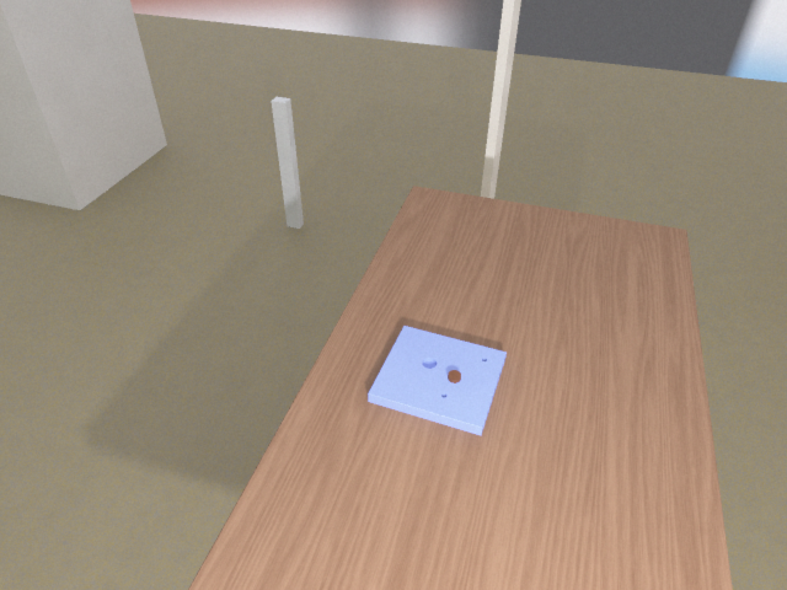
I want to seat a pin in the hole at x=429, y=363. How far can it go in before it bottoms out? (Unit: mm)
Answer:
9
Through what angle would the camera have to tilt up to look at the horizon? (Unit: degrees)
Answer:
40
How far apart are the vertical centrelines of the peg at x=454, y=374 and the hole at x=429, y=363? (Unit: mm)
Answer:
50
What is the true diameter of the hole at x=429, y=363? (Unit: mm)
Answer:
24
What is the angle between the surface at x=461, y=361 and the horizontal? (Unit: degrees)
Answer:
0
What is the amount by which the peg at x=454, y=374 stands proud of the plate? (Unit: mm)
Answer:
8
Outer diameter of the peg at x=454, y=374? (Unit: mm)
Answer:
21
